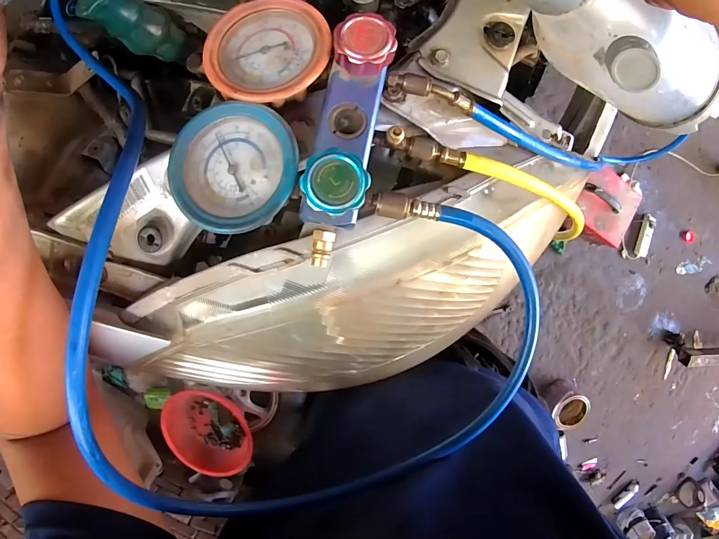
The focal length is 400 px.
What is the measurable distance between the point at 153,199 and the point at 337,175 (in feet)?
0.503

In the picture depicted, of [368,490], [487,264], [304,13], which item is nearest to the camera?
[304,13]

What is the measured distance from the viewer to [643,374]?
1.525 meters

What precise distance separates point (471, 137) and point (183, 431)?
1.489 m

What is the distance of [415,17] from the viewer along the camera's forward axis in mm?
363

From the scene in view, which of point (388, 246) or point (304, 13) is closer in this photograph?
point (304, 13)

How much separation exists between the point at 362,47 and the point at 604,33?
172 millimetres

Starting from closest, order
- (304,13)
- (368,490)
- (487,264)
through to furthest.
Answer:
(304,13), (368,490), (487,264)

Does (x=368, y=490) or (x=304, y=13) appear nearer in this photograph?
(x=304, y=13)

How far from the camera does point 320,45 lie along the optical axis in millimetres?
223

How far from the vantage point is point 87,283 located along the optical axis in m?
0.151

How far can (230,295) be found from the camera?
0.269 m

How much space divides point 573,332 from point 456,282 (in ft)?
4.795

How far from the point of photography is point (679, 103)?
0.787 ft

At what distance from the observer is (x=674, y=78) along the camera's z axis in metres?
0.220

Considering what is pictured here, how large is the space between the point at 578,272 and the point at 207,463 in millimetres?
1665

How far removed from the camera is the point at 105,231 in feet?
0.534

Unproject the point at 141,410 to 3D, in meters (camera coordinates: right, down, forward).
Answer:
(-1.010, 0.637, 1.573)

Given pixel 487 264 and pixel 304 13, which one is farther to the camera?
pixel 487 264

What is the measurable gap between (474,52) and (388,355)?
0.268 metres

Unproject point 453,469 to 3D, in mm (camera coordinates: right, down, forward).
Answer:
(70, 152, 274)

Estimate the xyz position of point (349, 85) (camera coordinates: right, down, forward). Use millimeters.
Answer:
(-8, -114, 232)

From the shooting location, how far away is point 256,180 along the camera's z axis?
23.8 centimetres
